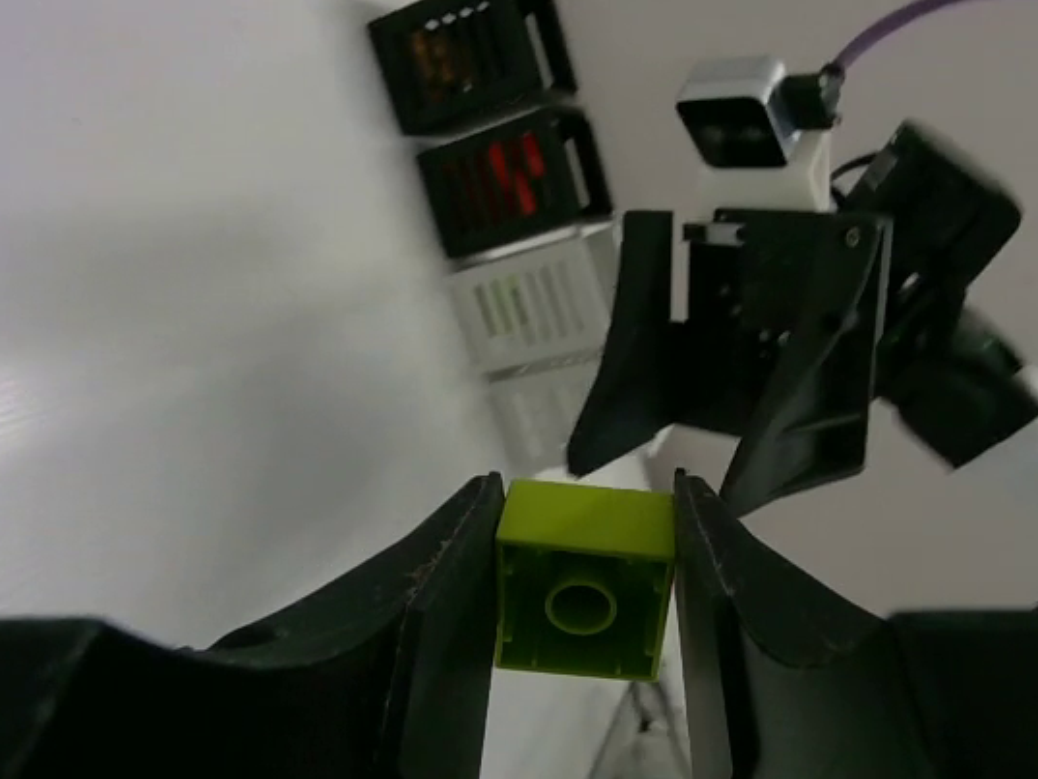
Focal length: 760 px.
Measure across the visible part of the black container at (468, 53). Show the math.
Actual size ~ 13.1 cm
Opposite edges: (383, 74), (559, 21)
Size in the image = sqrt((559 - 383)**2 + (74 - 21)**2) = 184 px
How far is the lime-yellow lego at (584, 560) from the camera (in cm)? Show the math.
Actual size ~ 3.5 cm
Opposite edges: (574, 672), (591, 487)
Size in the image = sqrt((591 - 574)**2 + (672 - 487)**2) = 186 px
Depth = focal length * actual size / size in the image = 760 * 3.5 / 186 = 14.3 cm
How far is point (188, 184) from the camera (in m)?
0.343
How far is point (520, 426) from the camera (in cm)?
56.3
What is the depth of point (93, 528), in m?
0.275
